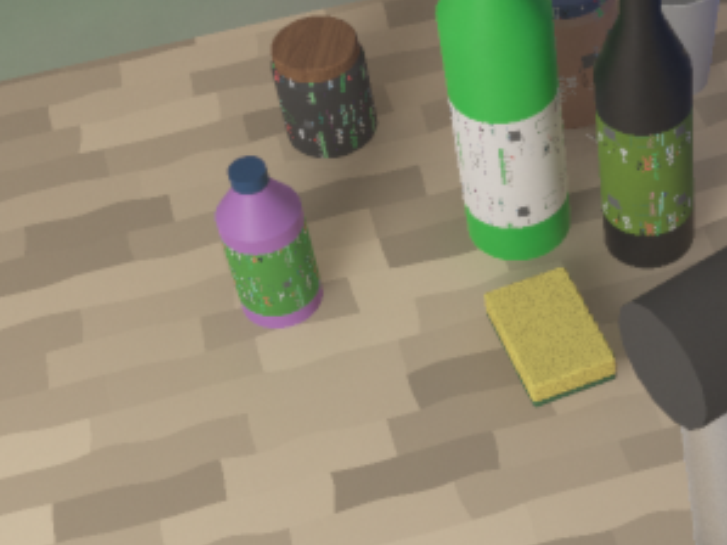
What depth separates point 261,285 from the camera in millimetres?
1426

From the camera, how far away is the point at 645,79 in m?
1.305

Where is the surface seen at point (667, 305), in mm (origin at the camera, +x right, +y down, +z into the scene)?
(159, 17, 918)

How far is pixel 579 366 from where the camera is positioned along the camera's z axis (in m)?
1.354

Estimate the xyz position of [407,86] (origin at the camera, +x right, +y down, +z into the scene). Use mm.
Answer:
(41, -172, 1643)

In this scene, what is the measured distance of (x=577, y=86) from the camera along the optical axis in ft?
5.017

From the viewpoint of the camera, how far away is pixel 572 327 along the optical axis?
1.382 m

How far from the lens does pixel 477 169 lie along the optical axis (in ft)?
4.626

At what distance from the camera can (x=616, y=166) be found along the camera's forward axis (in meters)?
1.376

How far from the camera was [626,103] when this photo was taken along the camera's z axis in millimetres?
1319

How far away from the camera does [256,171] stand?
1.375 m

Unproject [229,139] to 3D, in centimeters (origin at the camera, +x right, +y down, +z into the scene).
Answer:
(-11.9, -11.9, 162.7)
